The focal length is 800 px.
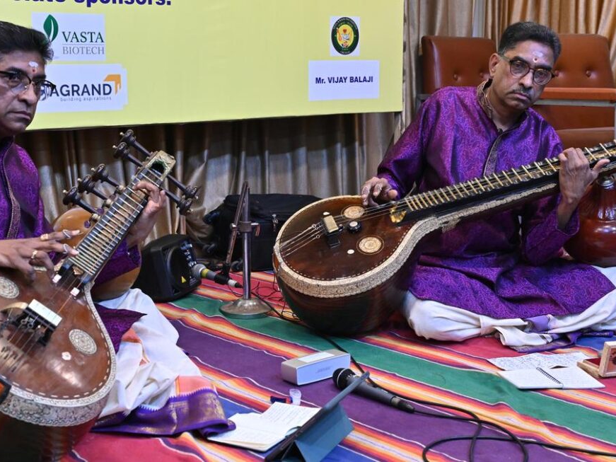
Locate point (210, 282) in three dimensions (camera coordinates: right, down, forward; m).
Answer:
(-0.48, 0.26, 3.94)

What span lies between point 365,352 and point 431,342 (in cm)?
29

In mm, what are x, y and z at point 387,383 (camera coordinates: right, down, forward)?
(257, 496, 2597)

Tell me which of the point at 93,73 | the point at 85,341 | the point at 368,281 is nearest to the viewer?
the point at 85,341

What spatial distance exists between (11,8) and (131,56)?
57 centimetres

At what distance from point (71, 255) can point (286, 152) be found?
2.95 m

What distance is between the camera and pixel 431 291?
9.63 feet

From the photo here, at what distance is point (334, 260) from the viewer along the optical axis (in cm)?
284

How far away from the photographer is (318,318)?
2.91 meters

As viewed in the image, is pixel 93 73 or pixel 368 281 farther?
pixel 93 73

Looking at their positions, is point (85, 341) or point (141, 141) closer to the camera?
point (85, 341)

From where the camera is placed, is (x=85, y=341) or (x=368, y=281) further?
(x=368, y=281)

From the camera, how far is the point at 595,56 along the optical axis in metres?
5.18

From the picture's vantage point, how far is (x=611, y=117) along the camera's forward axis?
16.9ft

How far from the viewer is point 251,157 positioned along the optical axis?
184 inches

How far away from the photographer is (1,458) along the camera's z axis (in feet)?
5.36

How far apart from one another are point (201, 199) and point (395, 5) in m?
1.61

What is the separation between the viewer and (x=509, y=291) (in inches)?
119

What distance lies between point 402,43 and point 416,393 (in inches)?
109

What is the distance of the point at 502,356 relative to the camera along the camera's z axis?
283 centimetres

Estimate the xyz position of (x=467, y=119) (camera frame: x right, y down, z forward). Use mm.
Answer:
(615, -428, 3093)

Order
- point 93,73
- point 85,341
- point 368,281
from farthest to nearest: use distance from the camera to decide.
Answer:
point 93,73 → point 368,281 → point 85,341

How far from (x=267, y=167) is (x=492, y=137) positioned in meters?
1.86
